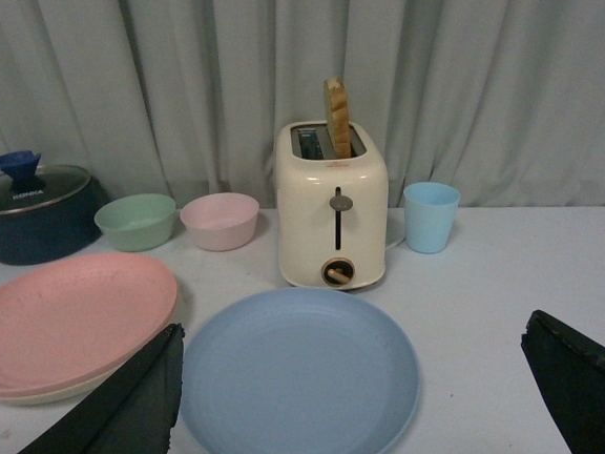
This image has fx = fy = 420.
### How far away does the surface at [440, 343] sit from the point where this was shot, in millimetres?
It's about 453 millimetres away.

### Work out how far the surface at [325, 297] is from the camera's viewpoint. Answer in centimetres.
About 48.3 centimetres.

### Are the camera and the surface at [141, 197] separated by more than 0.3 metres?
Yes.

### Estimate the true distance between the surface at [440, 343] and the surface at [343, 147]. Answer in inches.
Just about 9.9 inches.

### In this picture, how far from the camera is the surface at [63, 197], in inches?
It's about 23.2 inches away.

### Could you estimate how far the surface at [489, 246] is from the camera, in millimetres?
618 millimetres from the camera.

